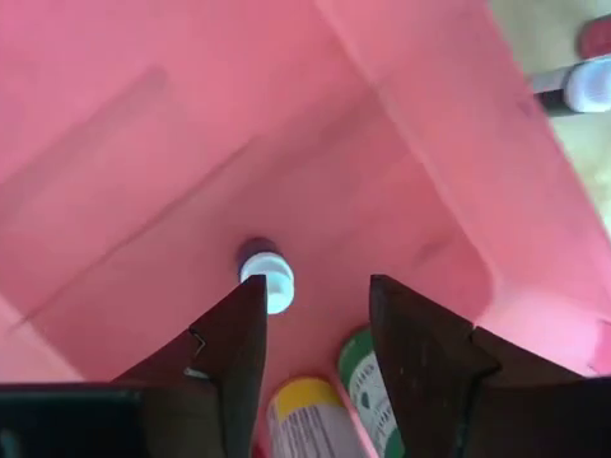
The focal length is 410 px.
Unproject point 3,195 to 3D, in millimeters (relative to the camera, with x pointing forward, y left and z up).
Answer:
(148, 112, 13)

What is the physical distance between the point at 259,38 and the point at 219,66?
0.060 feet

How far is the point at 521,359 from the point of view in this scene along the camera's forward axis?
0.065 metres

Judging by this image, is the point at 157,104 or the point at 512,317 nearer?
the point at 157,104

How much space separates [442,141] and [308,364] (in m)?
0.112

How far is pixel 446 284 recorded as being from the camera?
18.9 centimetres

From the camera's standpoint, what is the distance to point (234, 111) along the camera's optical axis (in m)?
0.158

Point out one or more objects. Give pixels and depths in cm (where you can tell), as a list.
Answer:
- white cap (273, 279)
- green-labelled bottle (363, 381): 15.4 cm

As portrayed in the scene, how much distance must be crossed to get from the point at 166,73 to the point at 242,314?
0.110 m

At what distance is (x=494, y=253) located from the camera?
0.191 meters

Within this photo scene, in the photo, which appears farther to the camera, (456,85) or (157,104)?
(456,85)

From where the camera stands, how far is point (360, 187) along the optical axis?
0.173 meters

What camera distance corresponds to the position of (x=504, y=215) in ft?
0.617

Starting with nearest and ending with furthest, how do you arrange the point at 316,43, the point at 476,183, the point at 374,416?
the point at 374,416 < the point at 316,43 < the point at 476,183

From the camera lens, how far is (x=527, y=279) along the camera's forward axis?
7.75 inches

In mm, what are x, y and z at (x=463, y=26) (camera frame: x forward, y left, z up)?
(170, -64, 83)

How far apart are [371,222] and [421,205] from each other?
2.4 cm

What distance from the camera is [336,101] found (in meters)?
0.165
